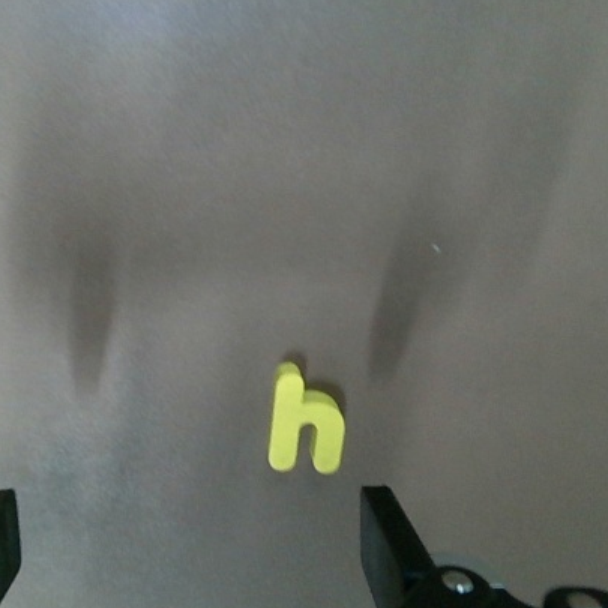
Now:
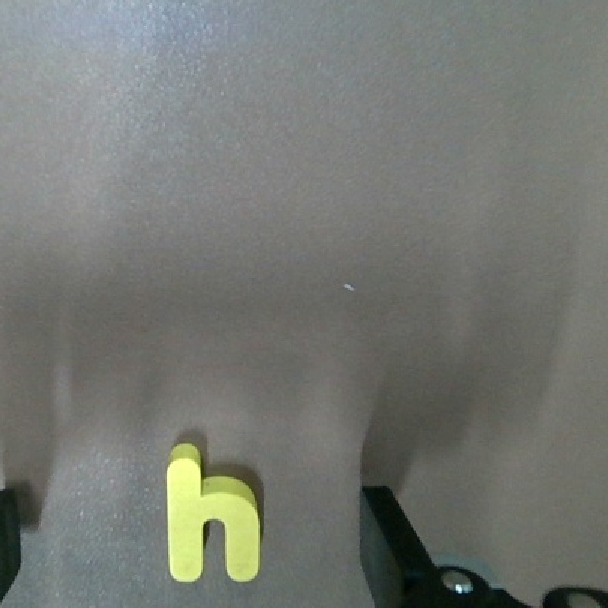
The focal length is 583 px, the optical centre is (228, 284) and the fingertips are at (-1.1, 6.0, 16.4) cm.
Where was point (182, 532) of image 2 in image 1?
[282, 431]
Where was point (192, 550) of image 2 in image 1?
[289, 445]
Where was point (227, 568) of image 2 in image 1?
[314, 462]
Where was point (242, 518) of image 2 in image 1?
[332, 424]
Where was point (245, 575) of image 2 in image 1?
[327, 469]
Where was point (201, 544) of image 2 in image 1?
[297, 441]
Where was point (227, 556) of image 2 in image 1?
[316, 452]
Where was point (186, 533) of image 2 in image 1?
[286, 432]
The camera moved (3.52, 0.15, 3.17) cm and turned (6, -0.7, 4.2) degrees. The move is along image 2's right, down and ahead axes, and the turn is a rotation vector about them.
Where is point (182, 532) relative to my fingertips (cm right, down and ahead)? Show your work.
Same point in image 1: (282, 431)
Lens distortion: small
Without the rotation = (282, 431) rotated by (-6, 0.7, -4.2) degrees = (304, 493)
Disparity in x = 304 − 182 = 122 px
Pixels from centre = 304 − 228 = 76 px
Depth = (focal length × move right − pixels from centre × move ahead) ÷ disparity = (583 × 3.52 − 76 × 3.17) ÷ 122 = (2052.16 − 240.92) ÷ 122 = 1811.24 ÷ 122 = 14.8 cm
Right of the camera = (x − centre x) × depth ÷ focal length = (182 − 228) × 14.8 ÷ 583 = -1.2 cm
Down from the camera = (y − centre y) × depth ÷ focal length = (532 − 284) × 14.8 ÷ 583 = 6.3 cm
Offset = (right, down, depth) − fingertips = (-1.2, 6.3, 14.8) − (-1.1, 6.0, 16.4) = (-0.1, 0.3, -1.6) cm
Between the fingers? yes
